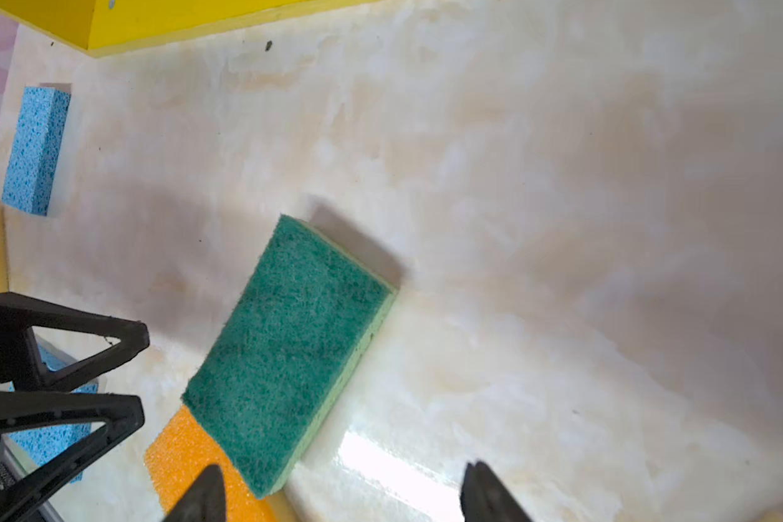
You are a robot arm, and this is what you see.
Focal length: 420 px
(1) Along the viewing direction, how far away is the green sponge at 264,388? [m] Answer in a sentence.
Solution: The distance from the camera to the green sponge at 264,388 is 0.212 meters.
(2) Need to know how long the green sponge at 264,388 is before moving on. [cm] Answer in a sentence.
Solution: The maximum extent of the green sponge at 264,388 is roughly 11.4 centimeters.
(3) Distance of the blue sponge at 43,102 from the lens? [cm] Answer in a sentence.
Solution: The blue sponge at 43,102 sits 41.7 centimeters from the camera.
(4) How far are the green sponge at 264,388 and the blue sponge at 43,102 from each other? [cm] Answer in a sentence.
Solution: The direct distance between the green sponge at 264,388 and the blue sponge at 43,102 works out to 38.7 centimeters.
